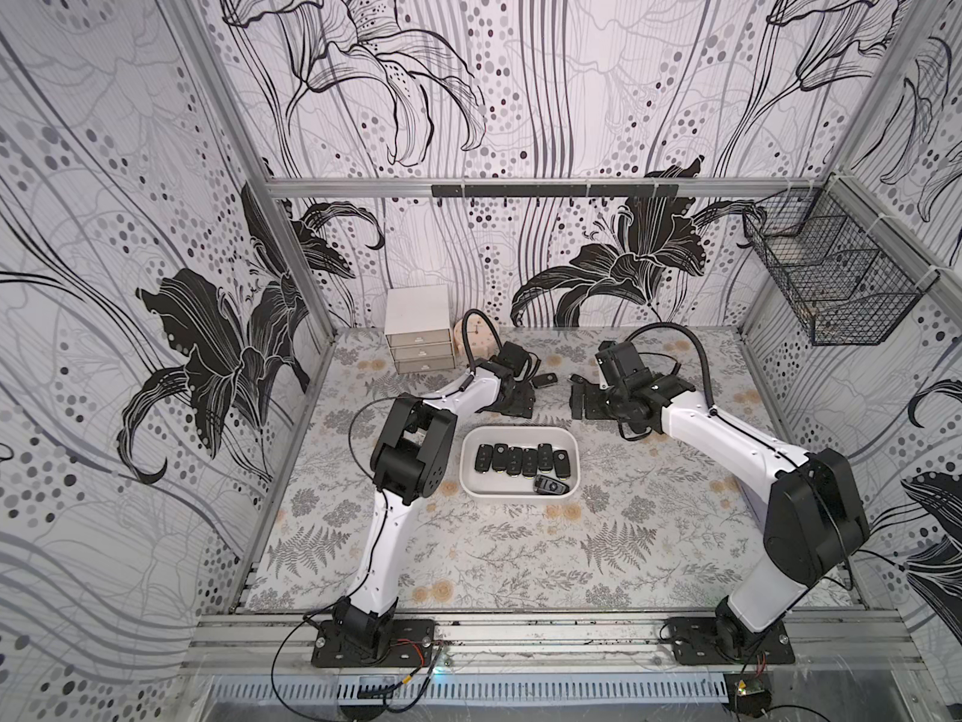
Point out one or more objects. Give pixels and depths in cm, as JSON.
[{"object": "silver black bmw key", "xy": [543, 483], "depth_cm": 92.6}, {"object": "white mini drawer cabinet", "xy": [416, 318], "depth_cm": 105.3}]
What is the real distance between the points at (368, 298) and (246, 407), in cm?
42.4
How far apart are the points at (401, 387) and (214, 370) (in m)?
0.405
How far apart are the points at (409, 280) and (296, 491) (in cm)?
56.7
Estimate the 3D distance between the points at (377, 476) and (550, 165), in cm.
71.0
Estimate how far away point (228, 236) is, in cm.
83.8
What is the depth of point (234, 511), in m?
0.870
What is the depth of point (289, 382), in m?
1.083
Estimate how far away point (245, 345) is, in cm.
89.6
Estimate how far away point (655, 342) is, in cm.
120.3
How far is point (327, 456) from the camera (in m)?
0.989
